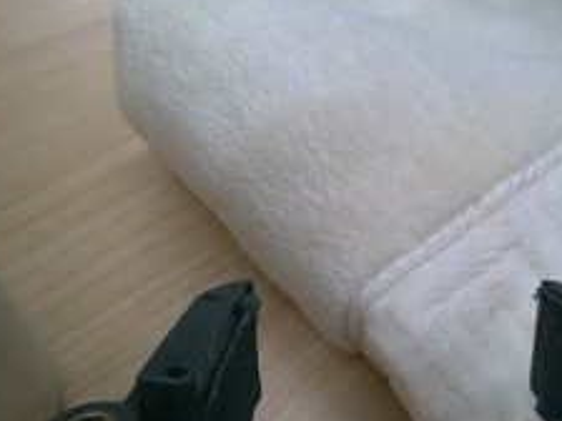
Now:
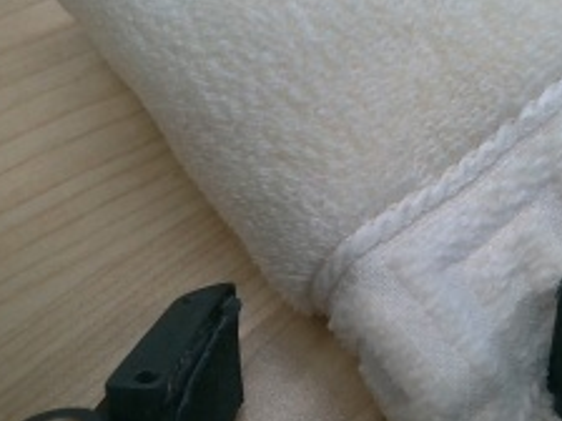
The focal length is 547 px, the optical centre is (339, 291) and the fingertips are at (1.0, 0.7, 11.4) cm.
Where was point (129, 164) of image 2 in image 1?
[203, 259]
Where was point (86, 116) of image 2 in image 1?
[170, 225]
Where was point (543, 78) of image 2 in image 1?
[493, 178]
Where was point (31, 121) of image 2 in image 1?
[131, 231]
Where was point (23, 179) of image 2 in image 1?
[129, 275]
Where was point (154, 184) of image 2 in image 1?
[223, 273]
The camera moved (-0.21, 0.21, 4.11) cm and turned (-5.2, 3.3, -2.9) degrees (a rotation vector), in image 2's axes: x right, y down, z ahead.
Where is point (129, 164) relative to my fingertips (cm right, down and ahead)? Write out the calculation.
Match in image 1: (203, 259)
Lens distortion: small
Without the rotation = (203, 259) rotated by (5.2, -3.3, 2.9) degrees = (171, 200)
Parallax in x = 171 - 129 = 42 px
Pixels from centre = 171 - 339 = -168 px
Depth = (focal length · move right - pixels from centre · move ahead) / parallax = (547 · (-0.21) - (-168) · 4.11) / 42 = (-114.87 - (-690.48)) / 42 = 575.61 / 42 = 13.7 cm
Right of the camera = (x - centre x) · depth / focal length = (129 - 339) · 13.7 / 547 = -5.3 cm
Down from the camera = (y - centre y) · depth / focal length = (164 - 291) · 13.7 / 547 = -3.2 cm
From the fingertips = (right, down, depth) - fingertips = (-5.3, -3.2, 13.7) - (1.0, 0.7, 11.4) = (-6.3, -3.9, 2.3) cm
Between the fingers? no
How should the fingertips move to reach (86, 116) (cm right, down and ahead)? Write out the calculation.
Match in image 1: (170, 225)
Lens distortion: small
Without the rotation = (170, 225) rotated by (5.2, -3.3, 2.9) degrees = (137, 162)
Parallax in x = 137 - 86 = 51 px
Pixels from centre = 137 - 339 = -202 px
Depth = (focal length · move right - pixels from centre · move ahead) / parallax = (547 · (-0.21) - (-202) · 4.11) / 51 = (-114.87 - (-830.22)) / 51 = 715.35 / 51 = 14.0 cm
Right of the camera = (x - centre x) · depth / focal length = (86 - 339) · 14.0 / 547 = -6.5 cm
Down from the camera = (y - centre y) · depth / focal length = (116 - 291) · 14.0 / 547 = -4.5 cm
From the fingertips = (right, down, depth) - fingertips = (-6.5, -4.5, 14.0) - (1.0, 0.7, 11.4) = (-7.5, -5.2, 2.6) cm
Between the fingers? no
